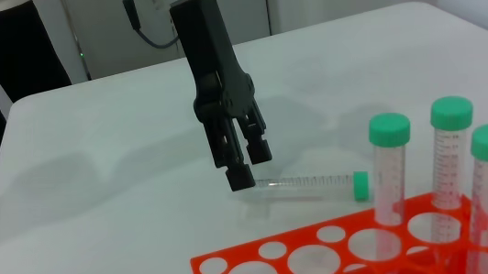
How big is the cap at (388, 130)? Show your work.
True size ≈ 1.9 cm
Edge pixels: (370, 130), (410, 130)
Size in the image = 410 - 370 = 40 px
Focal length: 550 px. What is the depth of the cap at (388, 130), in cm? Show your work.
Distance = focal length × true size / size in the image = 550 × 1.9 / 40 = 26.1 cm
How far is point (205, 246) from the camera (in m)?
0.41
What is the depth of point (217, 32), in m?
0.40
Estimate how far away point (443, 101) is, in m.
0.29
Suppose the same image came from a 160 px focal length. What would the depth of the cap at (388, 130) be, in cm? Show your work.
Distance = focal length × true size / size in the image = 160 × 1.9 / 40 = 7.6 cm
